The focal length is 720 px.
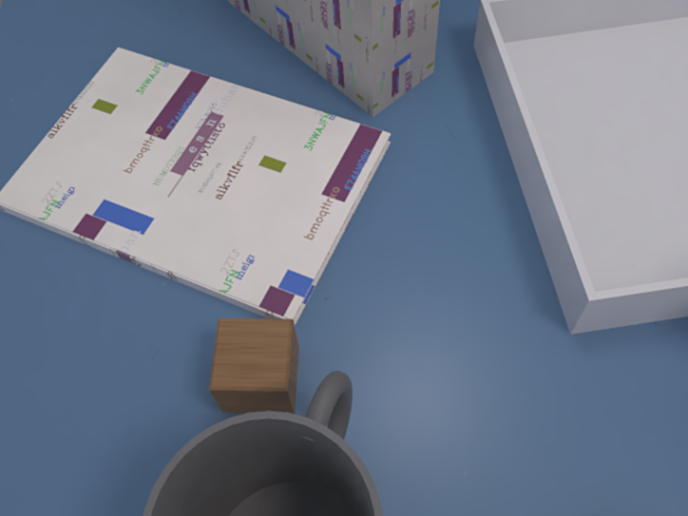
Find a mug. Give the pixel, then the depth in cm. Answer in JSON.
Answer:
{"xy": [270, 474], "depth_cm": 35.6}

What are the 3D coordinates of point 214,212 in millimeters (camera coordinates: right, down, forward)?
(-82, -29, 454)

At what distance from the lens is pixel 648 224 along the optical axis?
1.455 ft

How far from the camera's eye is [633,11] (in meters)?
0.52

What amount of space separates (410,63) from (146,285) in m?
0.23

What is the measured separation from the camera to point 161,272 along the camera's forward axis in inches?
17.32

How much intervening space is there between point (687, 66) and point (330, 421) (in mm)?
359

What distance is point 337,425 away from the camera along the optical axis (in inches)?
13.96

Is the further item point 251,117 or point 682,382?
point 251,117

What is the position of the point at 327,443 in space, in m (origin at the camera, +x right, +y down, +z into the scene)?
(-0.007, 0.073, 0.287)

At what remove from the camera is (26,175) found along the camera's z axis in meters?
0.47

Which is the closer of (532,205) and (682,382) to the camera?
(682,382)

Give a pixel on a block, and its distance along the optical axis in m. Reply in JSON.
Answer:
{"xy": [255, 365], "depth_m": 0.369}

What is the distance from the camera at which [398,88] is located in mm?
497

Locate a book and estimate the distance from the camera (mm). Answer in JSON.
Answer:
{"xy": [200, 181], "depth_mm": 466}

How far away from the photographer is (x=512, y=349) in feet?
1.35

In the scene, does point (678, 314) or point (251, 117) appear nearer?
point (678, 314)

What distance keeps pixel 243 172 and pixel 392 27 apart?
13.1cm

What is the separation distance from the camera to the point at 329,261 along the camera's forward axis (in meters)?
0.44

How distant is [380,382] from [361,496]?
0.10m
